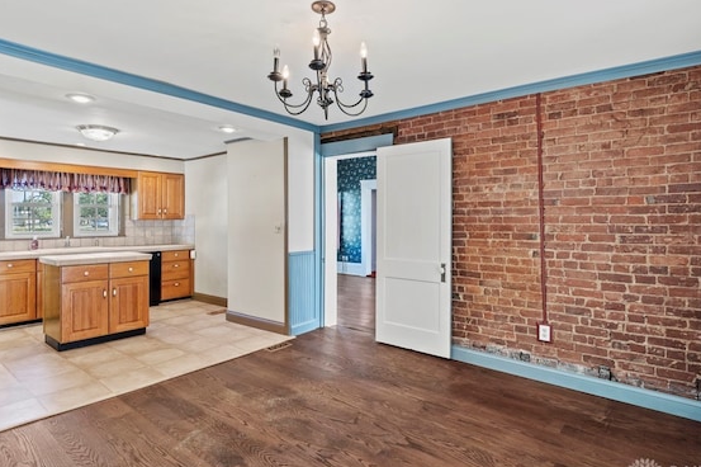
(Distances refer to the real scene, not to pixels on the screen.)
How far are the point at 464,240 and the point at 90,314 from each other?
13.1 ft

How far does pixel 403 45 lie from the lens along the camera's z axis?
2595 mm

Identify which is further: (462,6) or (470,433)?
(470,433)

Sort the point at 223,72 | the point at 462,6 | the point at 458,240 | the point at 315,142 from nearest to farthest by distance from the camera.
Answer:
the point at 462,6, the point at 223,72, the point at 458,240, the point at 315,142

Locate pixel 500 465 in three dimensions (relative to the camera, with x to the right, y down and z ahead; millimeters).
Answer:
(846, 1303, 2257)

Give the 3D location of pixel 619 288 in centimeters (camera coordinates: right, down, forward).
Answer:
(207, 42, 302)

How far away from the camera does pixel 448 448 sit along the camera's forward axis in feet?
7.96

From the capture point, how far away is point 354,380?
346cm

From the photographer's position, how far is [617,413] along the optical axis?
282cm

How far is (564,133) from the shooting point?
323 centimetres

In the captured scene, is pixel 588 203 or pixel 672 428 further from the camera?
pixel 588 203

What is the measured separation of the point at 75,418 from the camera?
2854 millimetres

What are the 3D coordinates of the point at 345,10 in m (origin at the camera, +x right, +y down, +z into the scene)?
(-0.03, -1.23, 2.16)

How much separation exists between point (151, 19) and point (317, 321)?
3.74 meters

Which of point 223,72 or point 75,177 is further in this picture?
point 75,177

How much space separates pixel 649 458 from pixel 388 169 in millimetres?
3070

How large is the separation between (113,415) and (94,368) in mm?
1095

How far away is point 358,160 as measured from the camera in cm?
956

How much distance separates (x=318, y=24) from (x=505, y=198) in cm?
222

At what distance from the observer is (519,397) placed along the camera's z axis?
3078mm

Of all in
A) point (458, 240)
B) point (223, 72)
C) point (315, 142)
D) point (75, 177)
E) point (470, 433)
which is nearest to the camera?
point (470, 433)

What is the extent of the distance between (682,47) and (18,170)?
7508mm

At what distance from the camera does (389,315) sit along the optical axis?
4279 mm
